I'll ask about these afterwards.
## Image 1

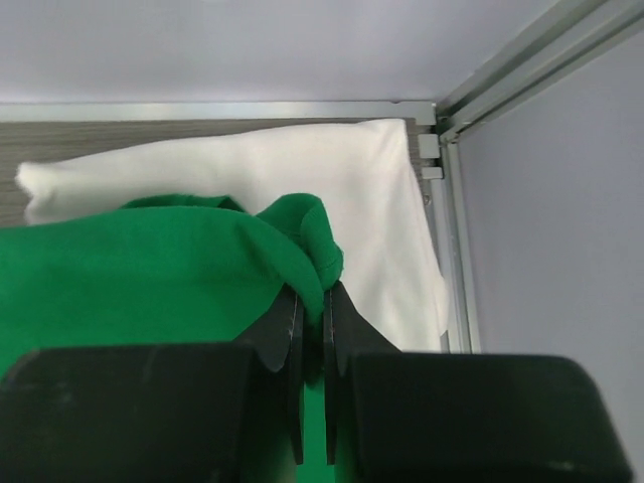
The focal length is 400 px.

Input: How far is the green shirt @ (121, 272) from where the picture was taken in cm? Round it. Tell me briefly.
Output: Approximately 16 centimeters.
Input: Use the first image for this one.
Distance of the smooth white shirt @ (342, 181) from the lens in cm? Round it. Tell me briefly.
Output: The depth is 28 centimeters.
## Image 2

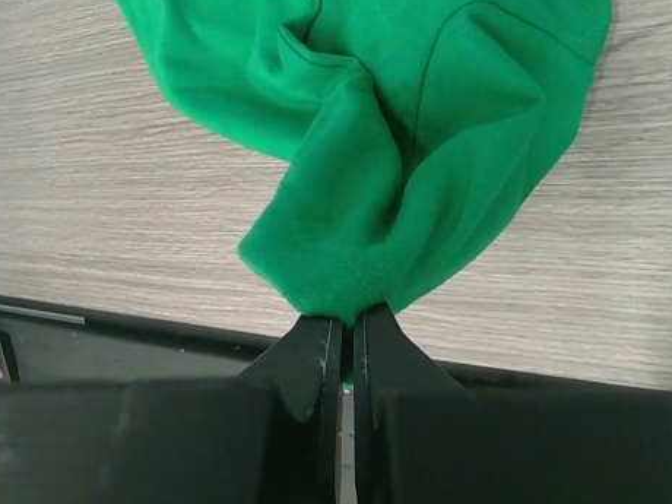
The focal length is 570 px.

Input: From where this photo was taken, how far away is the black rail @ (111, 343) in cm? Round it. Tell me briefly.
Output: Around 42 centimeters.
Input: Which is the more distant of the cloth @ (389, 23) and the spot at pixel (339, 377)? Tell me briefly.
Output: The cloth @ (389, 23) is more distant.
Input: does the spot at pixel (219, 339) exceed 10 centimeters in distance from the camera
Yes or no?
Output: yes
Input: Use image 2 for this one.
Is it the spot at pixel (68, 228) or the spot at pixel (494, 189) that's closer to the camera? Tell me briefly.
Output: The spot at pixel (494, 189), I think.
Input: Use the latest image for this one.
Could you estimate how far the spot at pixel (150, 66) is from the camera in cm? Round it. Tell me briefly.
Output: 31 centimeters, roughly.
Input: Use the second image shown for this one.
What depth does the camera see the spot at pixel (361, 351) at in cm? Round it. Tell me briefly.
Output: It's 10 centimeters away.
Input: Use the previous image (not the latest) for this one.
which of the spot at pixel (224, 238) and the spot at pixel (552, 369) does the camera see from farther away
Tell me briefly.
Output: The spot at pixel (224, 238) is the more distant one.
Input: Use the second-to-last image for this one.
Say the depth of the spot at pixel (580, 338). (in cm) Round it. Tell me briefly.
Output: Maybe 25 centimeters.
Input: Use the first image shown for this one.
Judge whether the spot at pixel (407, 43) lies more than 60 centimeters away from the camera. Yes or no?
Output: no
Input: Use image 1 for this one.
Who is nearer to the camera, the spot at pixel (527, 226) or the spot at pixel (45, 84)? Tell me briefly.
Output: The spot at pixel (45, 84), I think.
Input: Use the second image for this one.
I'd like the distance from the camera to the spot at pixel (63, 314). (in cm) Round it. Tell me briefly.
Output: 44 centimeters, roughly.
